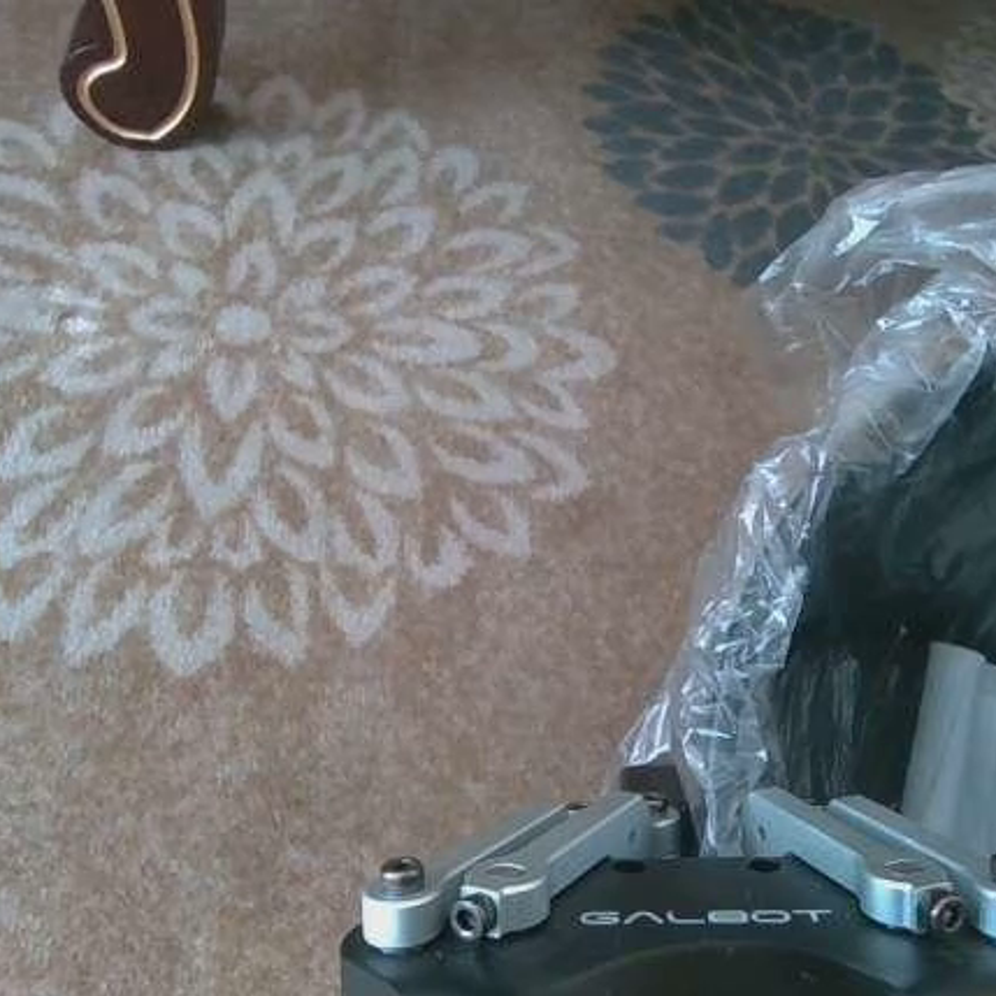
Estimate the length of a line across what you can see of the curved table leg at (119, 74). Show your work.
Actual size ≈ 9.1 cm
Edges: (61, 74), (214, 74)
Size in pixels = 214 − 61 = 153 px
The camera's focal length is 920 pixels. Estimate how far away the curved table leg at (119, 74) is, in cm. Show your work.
Distance = focal length × actual size / size in pixels = 920 × 9.1 / 153 = 54.7 cm
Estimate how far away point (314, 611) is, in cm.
48.3
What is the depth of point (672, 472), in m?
0.574
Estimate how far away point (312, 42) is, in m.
0.672
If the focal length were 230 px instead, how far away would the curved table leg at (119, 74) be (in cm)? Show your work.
Distance = focal length × actual size / size in pixels = 230 × 9.1 / 153 = 13.7 cm
